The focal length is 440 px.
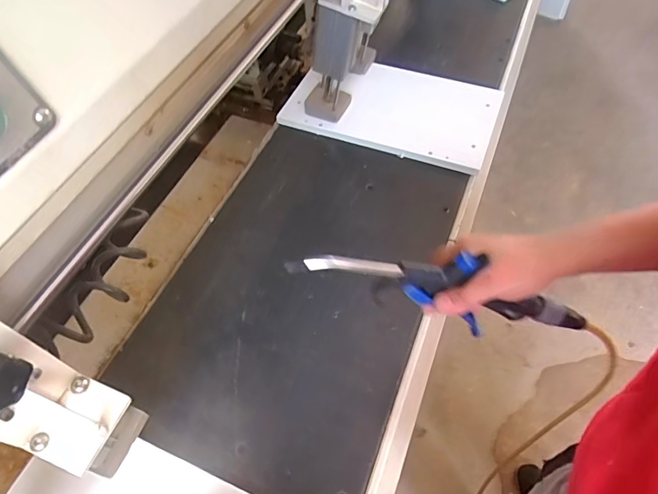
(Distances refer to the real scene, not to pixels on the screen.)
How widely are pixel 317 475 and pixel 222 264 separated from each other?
0.34 m

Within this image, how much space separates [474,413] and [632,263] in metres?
1.17

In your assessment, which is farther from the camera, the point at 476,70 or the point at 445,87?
the point at 476,70

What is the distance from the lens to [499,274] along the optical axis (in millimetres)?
390

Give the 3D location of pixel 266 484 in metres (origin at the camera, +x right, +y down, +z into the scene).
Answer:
(-0.076, 0.287, 0.537)

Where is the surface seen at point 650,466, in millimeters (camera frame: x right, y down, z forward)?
(239, 163, 330)

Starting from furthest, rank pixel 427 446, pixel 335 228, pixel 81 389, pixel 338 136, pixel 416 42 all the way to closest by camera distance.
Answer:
pixel 427 446 → pixel 416 42 → pixel 338 136 → pixel 335 228 → pixel 81 389

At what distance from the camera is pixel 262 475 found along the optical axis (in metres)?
0.54

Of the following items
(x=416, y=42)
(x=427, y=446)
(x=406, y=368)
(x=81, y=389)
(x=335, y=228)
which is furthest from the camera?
(x=427, y=446)

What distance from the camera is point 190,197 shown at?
1.13 meters

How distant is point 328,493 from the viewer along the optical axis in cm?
53.1

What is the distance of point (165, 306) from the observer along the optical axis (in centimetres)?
66.8

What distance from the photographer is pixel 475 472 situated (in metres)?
1.29

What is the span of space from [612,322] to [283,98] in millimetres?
1321

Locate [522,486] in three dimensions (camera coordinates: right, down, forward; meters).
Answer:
(0.536, 0.661, 1.225)

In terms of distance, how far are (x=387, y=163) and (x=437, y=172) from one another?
0.10m

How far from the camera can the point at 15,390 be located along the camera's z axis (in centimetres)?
27.3

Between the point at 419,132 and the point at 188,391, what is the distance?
72.9 centimetres

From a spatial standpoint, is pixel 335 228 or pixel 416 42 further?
pixel 416 42

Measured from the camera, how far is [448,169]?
822 mm

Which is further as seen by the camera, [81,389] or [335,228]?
[335,228]

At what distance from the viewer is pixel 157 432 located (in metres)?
0.57

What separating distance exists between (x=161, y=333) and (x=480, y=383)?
1160 mm
